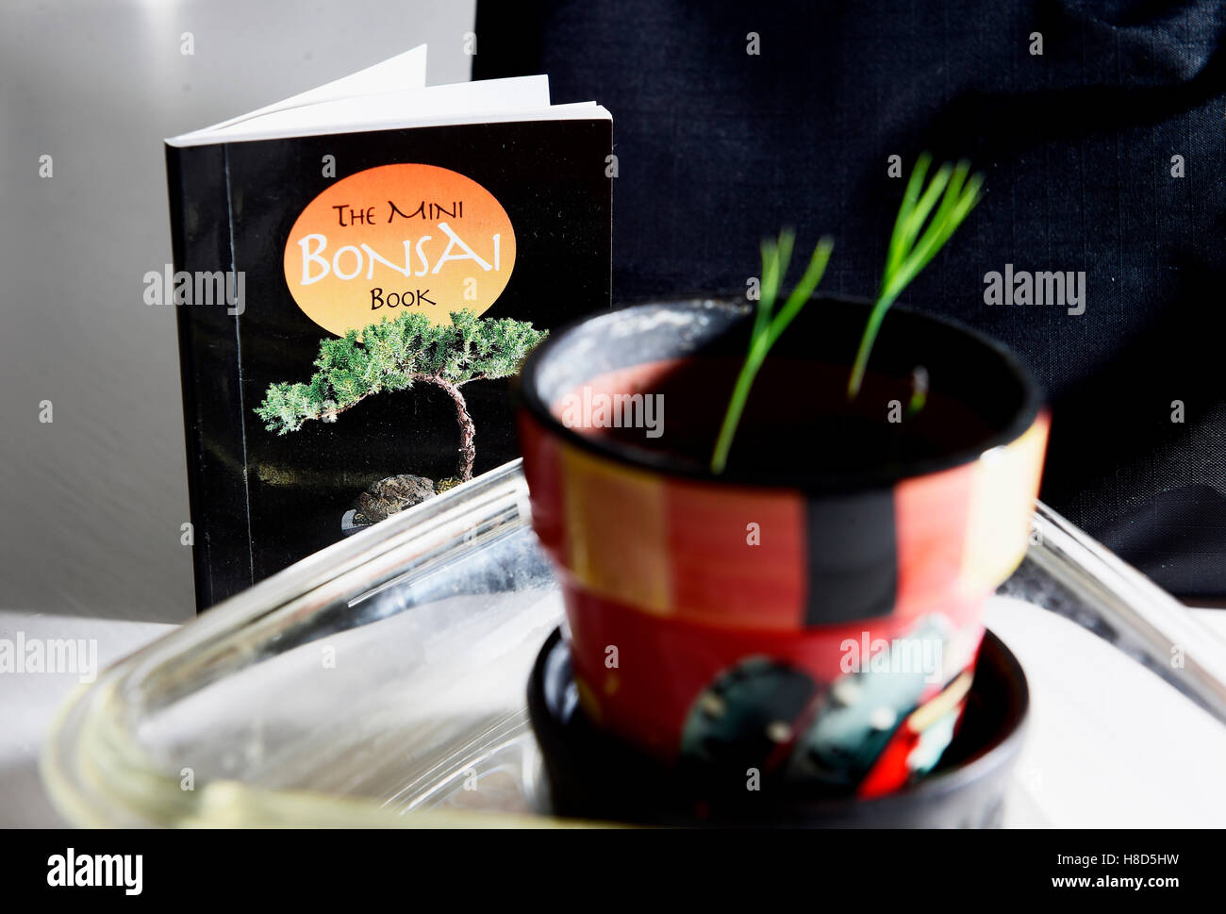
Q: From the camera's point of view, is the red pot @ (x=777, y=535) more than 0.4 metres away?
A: no
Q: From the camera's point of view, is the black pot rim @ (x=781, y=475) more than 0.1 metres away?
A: yes
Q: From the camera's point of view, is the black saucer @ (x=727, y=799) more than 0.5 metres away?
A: no
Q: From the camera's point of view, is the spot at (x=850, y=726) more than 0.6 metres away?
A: no
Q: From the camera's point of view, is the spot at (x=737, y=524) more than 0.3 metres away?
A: no
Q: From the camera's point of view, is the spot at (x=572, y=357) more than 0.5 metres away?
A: no
